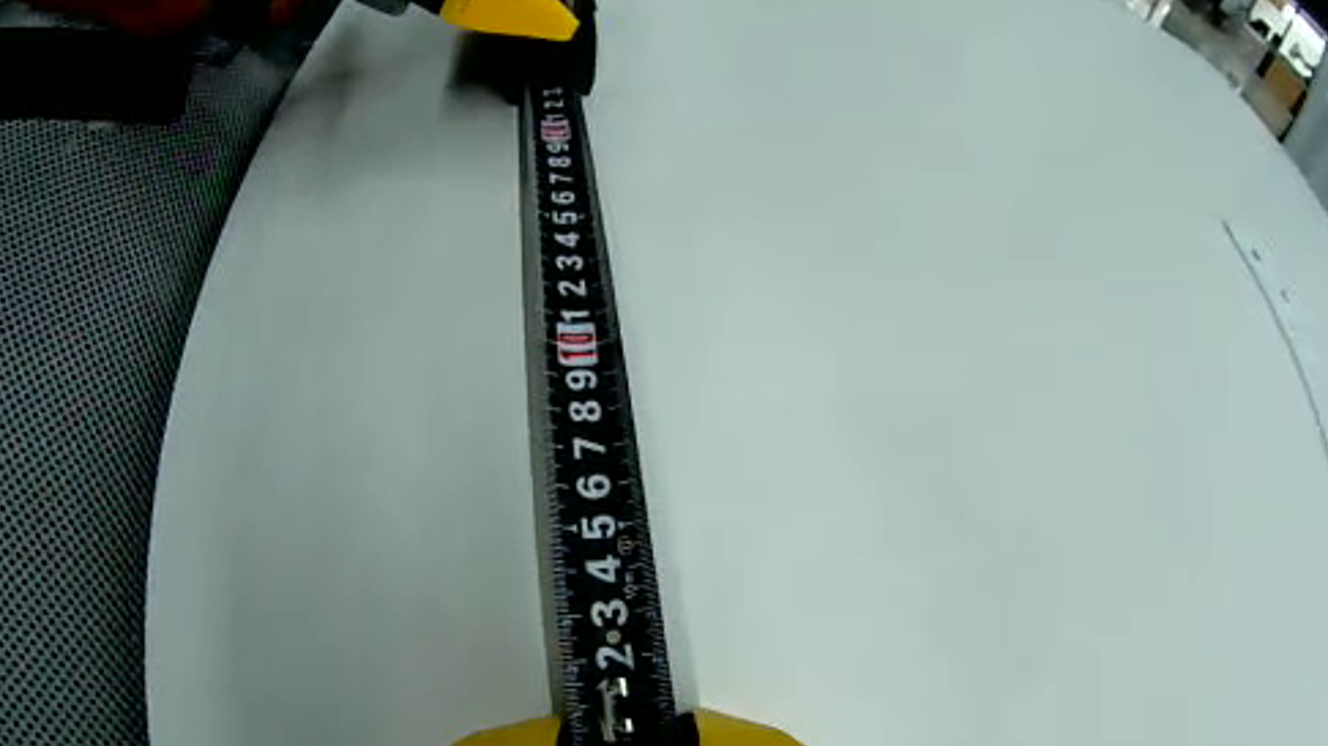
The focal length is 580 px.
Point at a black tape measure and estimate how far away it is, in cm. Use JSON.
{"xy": [616, 692], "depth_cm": 10.8}
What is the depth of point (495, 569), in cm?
14.3
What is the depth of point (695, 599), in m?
0.139
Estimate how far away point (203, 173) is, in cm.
21.7
